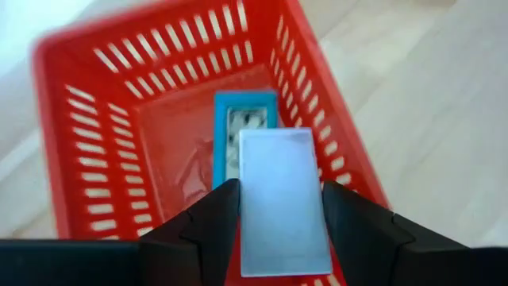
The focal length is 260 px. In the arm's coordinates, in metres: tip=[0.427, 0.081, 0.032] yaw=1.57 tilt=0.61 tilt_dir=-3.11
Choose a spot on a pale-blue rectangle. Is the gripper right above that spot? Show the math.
Pale-blue rectangle: at (278, 170)
Spot straight below the gripper: (280, 190)
Error right in the image ≈ -0.001 m
Error up in the image ≈ 0.007 m
Image right, in the arm's axes = (cos(yaw), sin(yaw)) = (cos(1.57), sin(1.57)) = (0.001, 1.000)
Image up, in the arm's axes = (-sin(yaw), cos(yaw)) = (-1.000, 0.001)
Move = error right * image right + error up * image up = -0.001 * (0.001, 1.000) + 0.007 * (-1.000, 0.001) = (-0.007, -0.001) m
New position = tip + move = (0.427, 0.081) + (-0.007, -0.001) = (0.420, 0.080) m
Distance to move = sqrt((-0.007)^2 + (-0.001)^2) = 0.007 m
Lined up (within 0.02 m)? 0.007 < 0.02, so yes
